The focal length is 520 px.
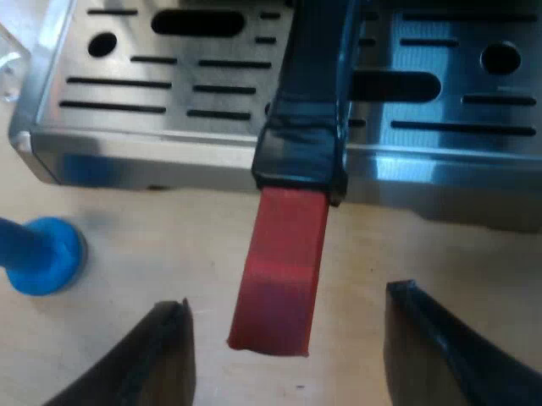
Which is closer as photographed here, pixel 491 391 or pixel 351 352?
pixel 491 391

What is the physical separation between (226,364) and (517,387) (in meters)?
0.242

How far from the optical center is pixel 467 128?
0.837ft

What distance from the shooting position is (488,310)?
0.918ft

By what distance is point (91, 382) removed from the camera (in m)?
0.081

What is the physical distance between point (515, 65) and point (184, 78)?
17.4cm

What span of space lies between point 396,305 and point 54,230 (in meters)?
0.268

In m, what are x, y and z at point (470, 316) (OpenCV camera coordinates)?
(0.103, 0.056, 0.281)

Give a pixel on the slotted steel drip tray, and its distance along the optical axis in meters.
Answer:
(169, 93), 0.290 meters

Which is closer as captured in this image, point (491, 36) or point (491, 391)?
point (491, 391)

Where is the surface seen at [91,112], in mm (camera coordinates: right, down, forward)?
(-106, -57, 295)

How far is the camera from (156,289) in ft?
1.042

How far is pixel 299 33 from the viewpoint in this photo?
16.3 cm

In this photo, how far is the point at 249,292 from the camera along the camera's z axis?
14.4 centimetres

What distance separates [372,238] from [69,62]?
0.207m

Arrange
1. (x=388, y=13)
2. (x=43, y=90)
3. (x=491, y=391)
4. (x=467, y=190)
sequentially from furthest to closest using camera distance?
(x=43, y=90), (x=388, y=13), (x=467, y=190), (x=491, y=391)

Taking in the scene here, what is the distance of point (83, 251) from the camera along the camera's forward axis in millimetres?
328

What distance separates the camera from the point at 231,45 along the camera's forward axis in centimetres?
29.2

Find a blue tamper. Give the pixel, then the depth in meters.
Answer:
(38, 254), 0.305 meters
